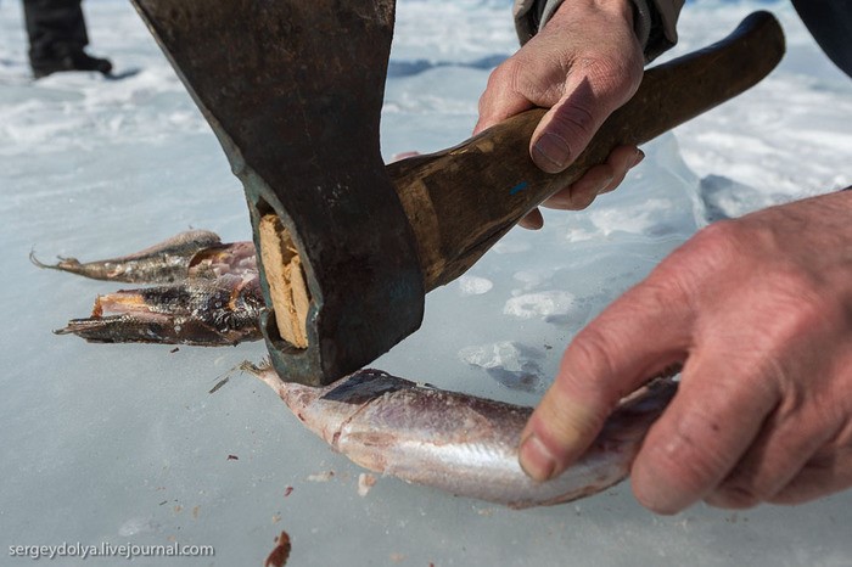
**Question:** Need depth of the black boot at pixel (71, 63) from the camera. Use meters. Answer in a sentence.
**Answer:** The black boot at pixel (71, 63) is at a depth of 2.871 metres.

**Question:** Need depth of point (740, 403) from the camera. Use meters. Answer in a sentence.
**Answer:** Point (740, 403) is at a depth of 0.610 metres.

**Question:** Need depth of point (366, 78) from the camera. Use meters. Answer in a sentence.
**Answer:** Point (366, 78) is at a depth of 0.694 metres.

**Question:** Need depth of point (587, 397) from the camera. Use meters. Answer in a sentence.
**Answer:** Point (587, 397) is at a depth of 0.631 metres.

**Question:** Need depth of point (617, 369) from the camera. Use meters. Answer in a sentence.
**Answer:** Point (617, 369) is at a depth of 0.630 metres.

